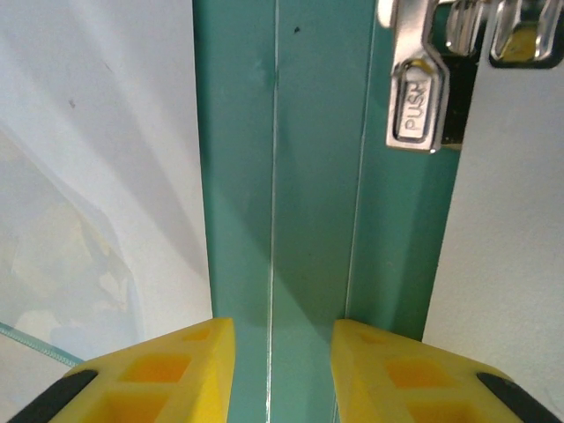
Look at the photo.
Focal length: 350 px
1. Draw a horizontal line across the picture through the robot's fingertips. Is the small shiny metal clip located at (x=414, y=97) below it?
No.
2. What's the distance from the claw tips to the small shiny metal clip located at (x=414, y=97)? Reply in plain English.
From the end effector fingertips to the small shiny metal clip located at (x=414, y=97) it is 67 millimetres.
